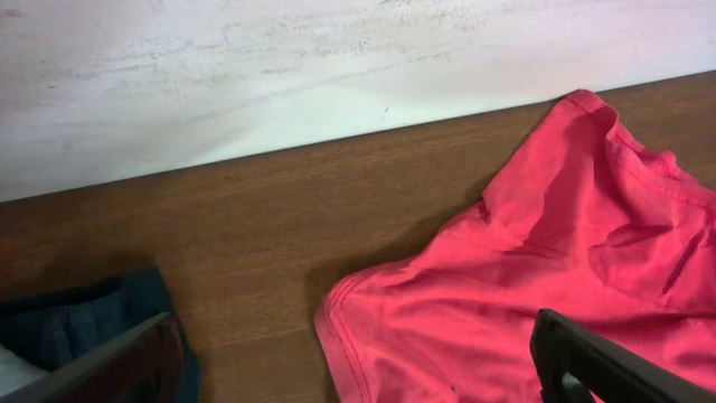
Input: Relative to the gripper, where exactly is the grey garment at 20,374: left/right, above/below, ahead/behind, in m? Roughly is fine. Number only. Positive means right and down and forward.
Output: (-0.19, 0.11, 0.07)
Input: How far are the fingers' ends from the T-shirt at 583,241, in m? Roughly is fine. Number only.
Output: 0.26
